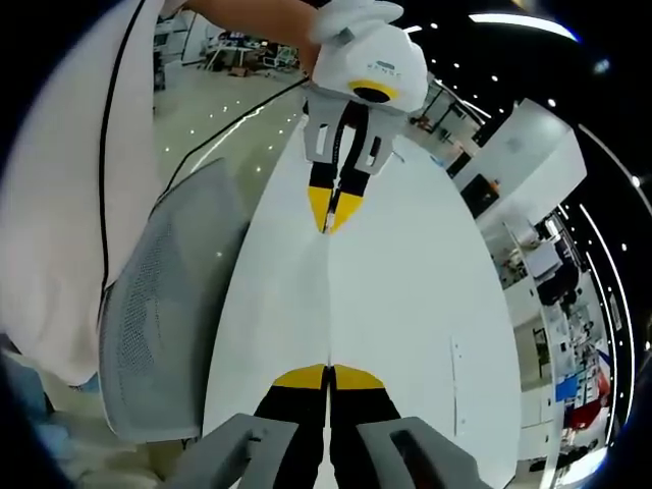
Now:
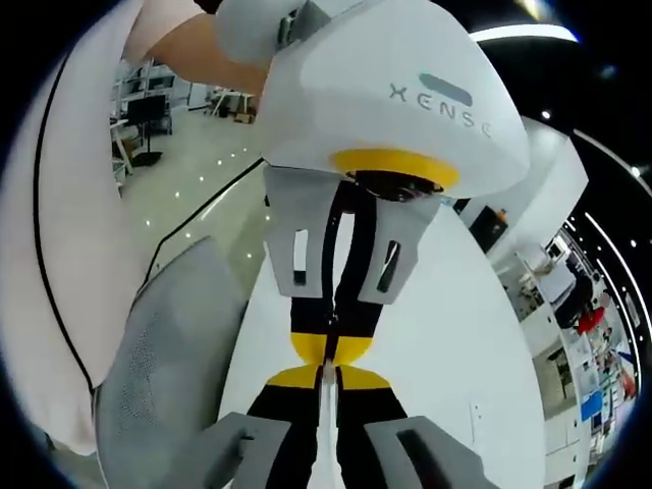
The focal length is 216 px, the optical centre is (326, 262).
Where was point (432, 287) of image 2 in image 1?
[418, 231]
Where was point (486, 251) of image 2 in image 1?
[475, 216]
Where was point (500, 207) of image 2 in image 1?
[493, 178]
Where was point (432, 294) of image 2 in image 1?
[418, 237]
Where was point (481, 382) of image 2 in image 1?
[461, 326]
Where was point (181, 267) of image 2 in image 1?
[195, 185]
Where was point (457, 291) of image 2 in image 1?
[442, 240]
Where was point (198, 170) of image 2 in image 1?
[190, 123]
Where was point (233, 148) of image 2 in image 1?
[226, 101]
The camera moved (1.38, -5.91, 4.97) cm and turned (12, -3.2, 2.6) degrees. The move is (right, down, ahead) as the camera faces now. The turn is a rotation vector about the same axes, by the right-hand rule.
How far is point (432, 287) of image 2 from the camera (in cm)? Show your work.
In image 1: (418, 231)
Lens distortion: too large to triangulate
Depth by eye ≈ 64.9 cm
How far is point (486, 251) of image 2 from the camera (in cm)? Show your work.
In image 1: (475, 216)
Lens distortion: too large to triangulate
Depth by eye ≈ 217.4 cm
